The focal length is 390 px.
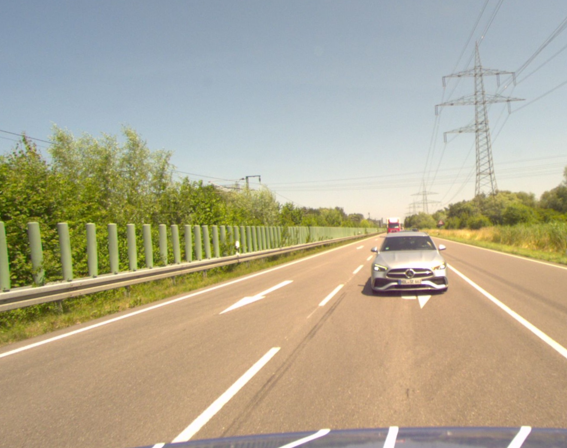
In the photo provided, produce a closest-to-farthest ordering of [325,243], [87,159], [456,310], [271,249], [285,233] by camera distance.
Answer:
[456,310], [87,159], [271,249], [285,233], [325,243]

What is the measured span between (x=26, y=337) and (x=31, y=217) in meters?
4.83

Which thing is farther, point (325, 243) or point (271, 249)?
point (325, 243)

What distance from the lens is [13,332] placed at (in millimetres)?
8767

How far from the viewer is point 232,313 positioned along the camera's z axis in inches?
348

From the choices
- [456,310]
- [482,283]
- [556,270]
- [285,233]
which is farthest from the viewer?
[285,233]

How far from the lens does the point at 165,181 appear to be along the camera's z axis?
1828 centimetres

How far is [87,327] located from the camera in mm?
9048

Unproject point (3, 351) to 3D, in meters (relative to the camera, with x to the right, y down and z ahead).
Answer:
(-4.03, 1.96, 7.40)

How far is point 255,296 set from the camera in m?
11.1

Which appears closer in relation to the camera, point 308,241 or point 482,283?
point 482,283

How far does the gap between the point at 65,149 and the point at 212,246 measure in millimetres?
6281

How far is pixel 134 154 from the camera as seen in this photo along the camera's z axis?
751 inches

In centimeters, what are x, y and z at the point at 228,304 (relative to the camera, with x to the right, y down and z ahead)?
(-114, 195, 1007)

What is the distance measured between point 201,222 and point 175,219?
101 centimetres

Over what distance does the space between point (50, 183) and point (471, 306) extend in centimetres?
1295

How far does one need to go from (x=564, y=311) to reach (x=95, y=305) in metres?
10.4

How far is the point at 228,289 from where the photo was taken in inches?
505

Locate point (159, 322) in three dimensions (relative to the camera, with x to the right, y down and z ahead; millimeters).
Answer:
(-2255, 1955, 8669)

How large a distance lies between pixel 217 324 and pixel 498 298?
5.97 metres

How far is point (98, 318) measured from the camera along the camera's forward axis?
9603 millimetres

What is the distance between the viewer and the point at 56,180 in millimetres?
14704

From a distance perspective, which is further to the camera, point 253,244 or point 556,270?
point 253,244
